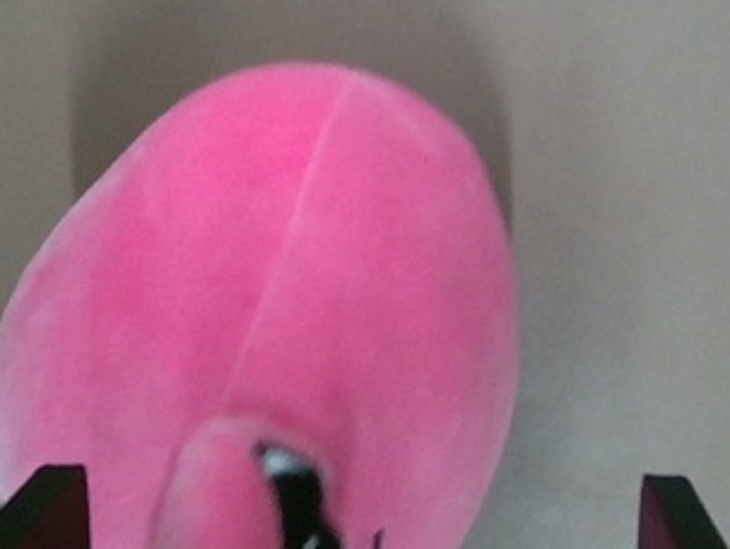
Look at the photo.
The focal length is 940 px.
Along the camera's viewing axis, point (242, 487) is 0.16m out.
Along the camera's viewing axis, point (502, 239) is 0.25m out.
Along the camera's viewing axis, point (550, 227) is 0.30m out.
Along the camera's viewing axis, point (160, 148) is 0.23m out.
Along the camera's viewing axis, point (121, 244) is 0.21m out.
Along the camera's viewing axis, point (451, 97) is 0.29m out.
